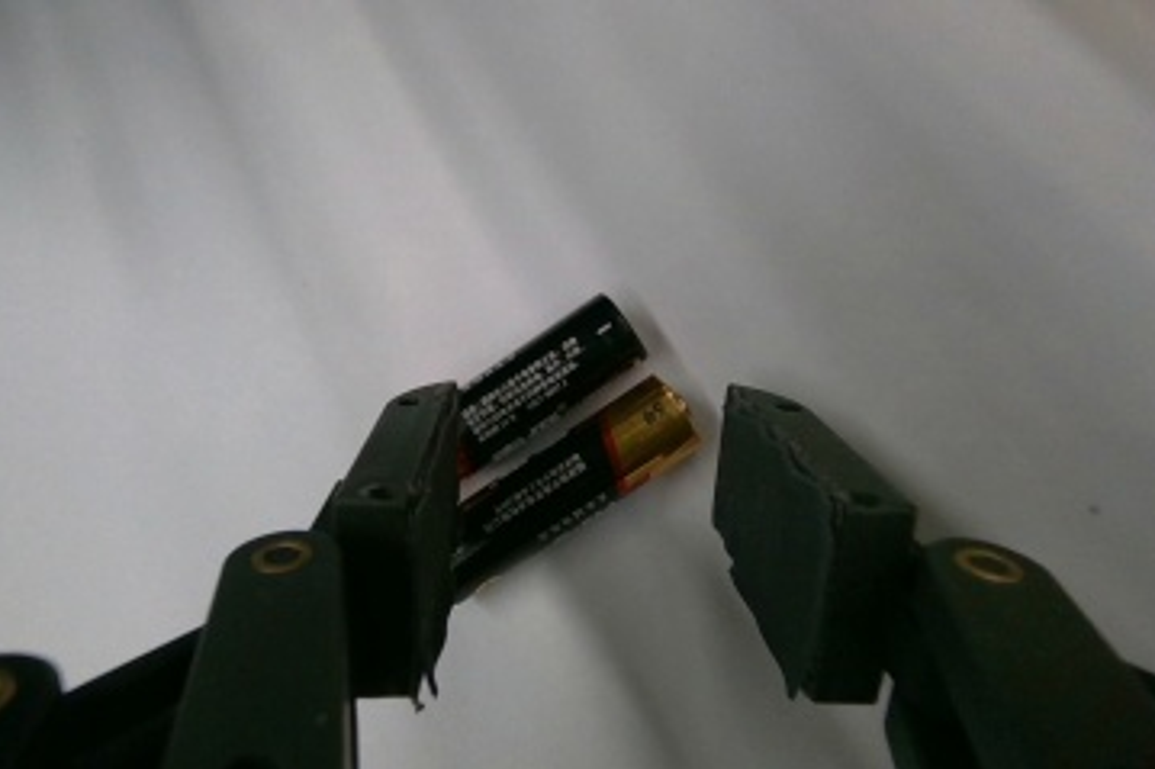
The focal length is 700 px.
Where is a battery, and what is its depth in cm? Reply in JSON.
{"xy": [638, 439], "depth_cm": 10.9}
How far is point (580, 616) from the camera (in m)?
0.12
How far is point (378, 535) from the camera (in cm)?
7.0
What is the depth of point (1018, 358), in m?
0.11
